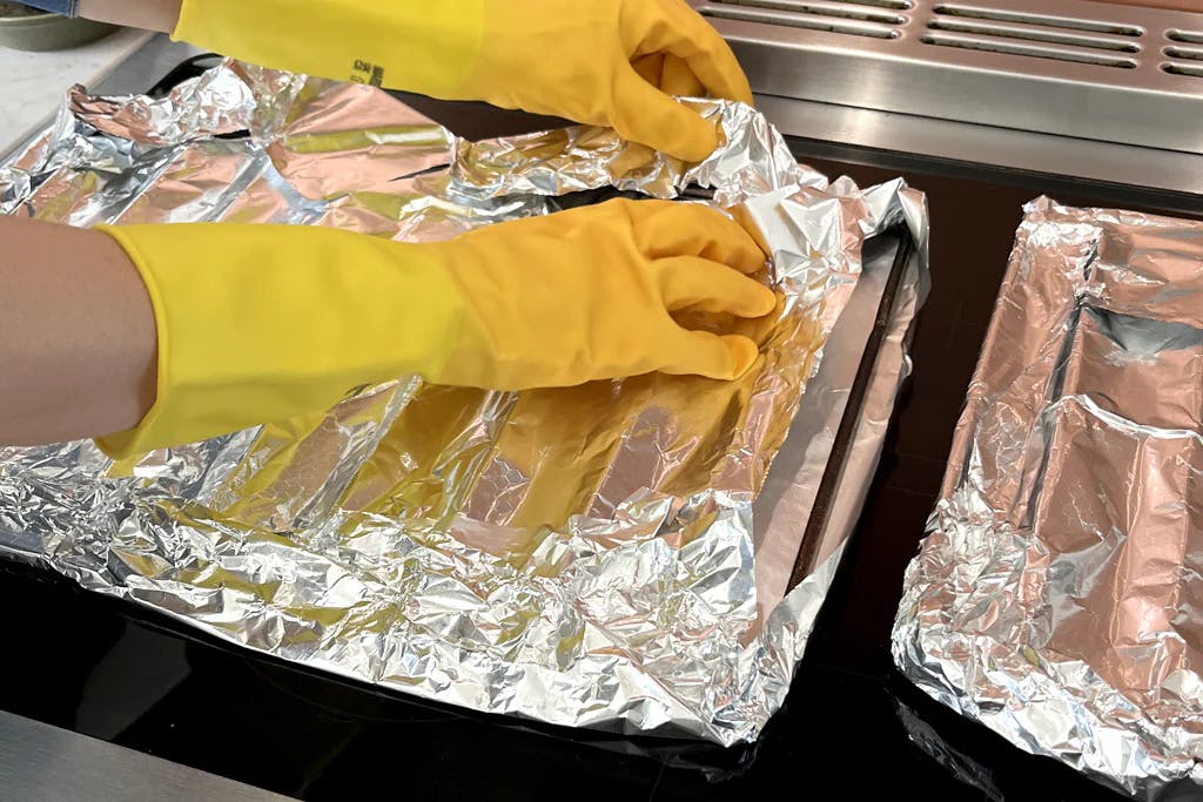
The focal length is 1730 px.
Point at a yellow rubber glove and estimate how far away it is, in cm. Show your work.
Position in the image: (431, 311)
Edge pixels: (161, 336), (772, 292)
Size in the image = sqrt((772 - 161)^2 + (336 - 292)^2) = 613 px
Physical size ≈ 26.0 cm
Distance = focal length * physical size / size in the image = 1730 * 26.0 / 613 = 73.4 cm
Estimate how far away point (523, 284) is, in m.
0.761
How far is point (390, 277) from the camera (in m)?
0.727
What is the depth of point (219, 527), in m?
0.766
